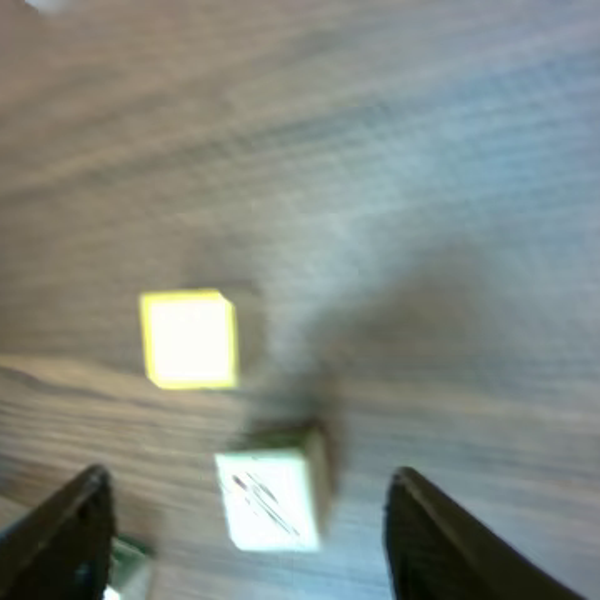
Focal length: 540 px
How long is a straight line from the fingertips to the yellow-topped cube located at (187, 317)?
Estimated at 0.088 m.

